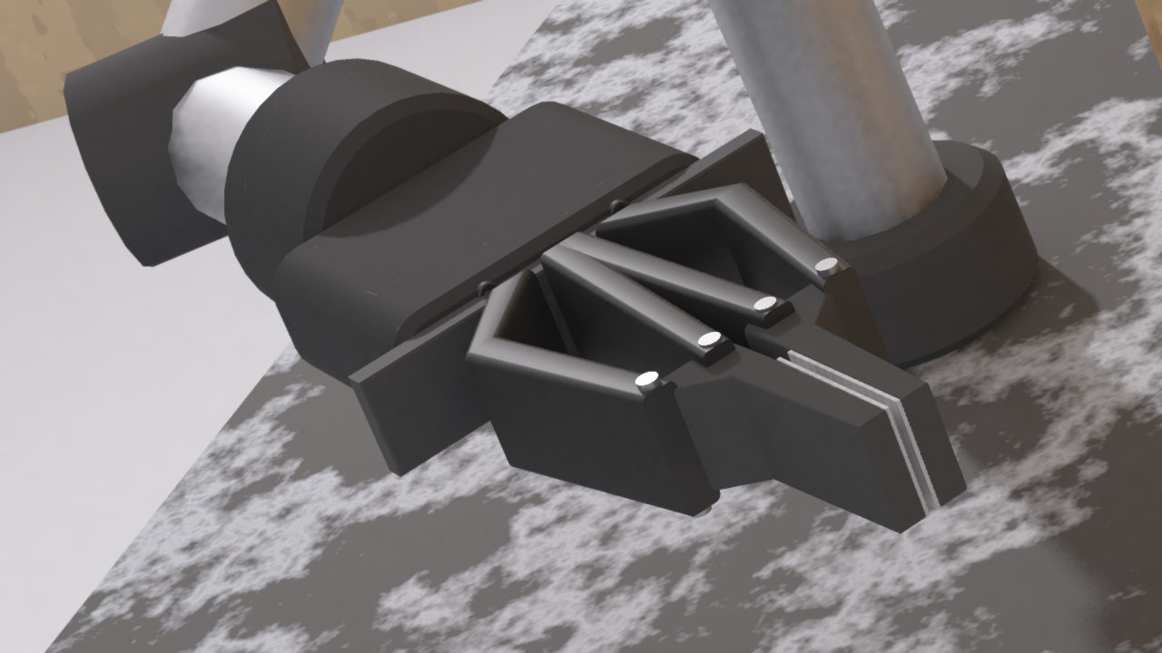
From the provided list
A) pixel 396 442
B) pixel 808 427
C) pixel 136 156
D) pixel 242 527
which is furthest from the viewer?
pixel 242 527

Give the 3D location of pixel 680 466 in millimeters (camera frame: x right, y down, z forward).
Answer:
(19, 27, 783)

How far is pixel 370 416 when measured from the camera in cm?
83.5

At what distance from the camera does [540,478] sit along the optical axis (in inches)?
43.58

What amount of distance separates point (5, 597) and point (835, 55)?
2.07m

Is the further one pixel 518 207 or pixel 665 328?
pixel 518 207

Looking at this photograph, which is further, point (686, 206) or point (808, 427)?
point (686, 206)

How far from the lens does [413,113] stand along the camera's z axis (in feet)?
2.95

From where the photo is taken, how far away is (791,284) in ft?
2.66

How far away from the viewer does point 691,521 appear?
105.1 cm

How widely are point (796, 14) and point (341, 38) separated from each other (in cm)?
277.1

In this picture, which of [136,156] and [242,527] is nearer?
[136,156]

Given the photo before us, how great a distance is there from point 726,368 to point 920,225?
11.56 inches

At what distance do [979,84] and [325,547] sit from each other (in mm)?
246

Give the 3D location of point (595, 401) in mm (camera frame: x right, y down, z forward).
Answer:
(3, 14, 788)

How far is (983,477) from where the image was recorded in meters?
1.01

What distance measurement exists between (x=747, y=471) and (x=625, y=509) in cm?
28.8

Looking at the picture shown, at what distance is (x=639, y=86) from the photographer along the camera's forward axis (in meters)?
1.32

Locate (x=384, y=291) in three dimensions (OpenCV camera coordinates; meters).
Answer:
(-0.041, -0.007, 0.854)

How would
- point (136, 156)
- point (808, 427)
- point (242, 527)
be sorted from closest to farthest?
point (808, 427)
point (136, 156)
point (242, 527)

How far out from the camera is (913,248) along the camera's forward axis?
105.8 cm

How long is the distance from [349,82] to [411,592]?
205mm

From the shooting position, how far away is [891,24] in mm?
1280
